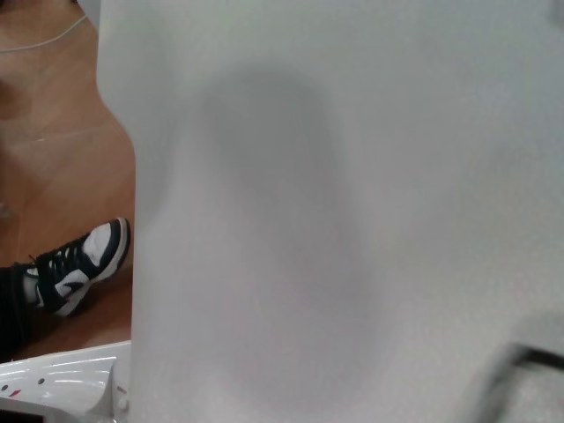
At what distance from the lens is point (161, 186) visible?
267 mm

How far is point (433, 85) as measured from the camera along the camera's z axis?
26.7 centimetres

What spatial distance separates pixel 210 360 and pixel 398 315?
0.276 feet

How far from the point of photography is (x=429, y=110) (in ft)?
0.860

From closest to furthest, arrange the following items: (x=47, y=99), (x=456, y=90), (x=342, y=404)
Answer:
1. (x=342, y=404)
2. (x=456, y=90)
3. (x=47, y=99)

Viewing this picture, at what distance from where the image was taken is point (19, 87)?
1090 millimetres

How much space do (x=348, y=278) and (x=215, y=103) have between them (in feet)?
0.384

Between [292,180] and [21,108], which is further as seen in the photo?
[21,108]

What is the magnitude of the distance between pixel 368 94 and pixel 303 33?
0.054 m

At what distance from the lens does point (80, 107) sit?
3.448 feet

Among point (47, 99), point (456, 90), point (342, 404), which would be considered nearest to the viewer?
point (342, 404)

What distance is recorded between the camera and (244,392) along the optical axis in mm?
227

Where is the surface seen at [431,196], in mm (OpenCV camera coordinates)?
(66, -8, 246)

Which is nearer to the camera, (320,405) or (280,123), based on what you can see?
(320,405)

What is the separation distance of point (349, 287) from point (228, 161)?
0.088m

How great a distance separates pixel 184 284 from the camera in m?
0.247

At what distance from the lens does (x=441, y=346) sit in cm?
22.4

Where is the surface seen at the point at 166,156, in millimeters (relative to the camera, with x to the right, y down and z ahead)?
(-62, -29, 274)

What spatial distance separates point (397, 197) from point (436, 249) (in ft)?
0.097

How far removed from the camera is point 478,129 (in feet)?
0.836

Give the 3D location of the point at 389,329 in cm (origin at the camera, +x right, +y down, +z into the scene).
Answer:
(4.4, 4.9, 22.9)

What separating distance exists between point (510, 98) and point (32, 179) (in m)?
0.954

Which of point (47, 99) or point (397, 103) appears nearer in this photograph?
point (397, 103)
